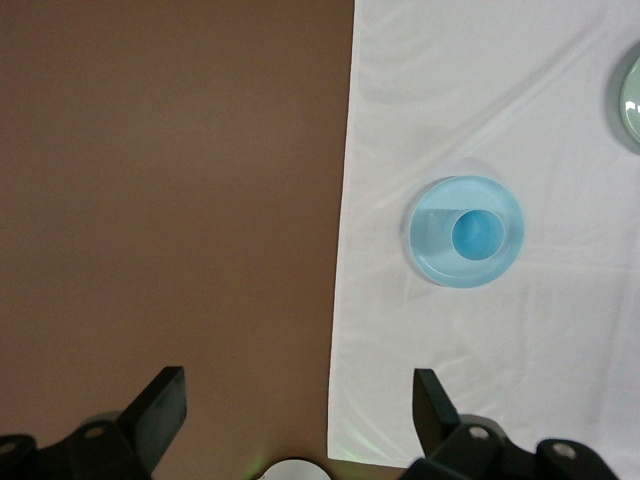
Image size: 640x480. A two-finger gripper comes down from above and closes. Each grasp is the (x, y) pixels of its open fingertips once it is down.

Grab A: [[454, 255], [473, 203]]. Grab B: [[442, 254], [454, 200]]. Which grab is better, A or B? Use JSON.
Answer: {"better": "A", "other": "slips"}

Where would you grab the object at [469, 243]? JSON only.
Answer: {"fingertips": [[462, 258], [476, 204]]}

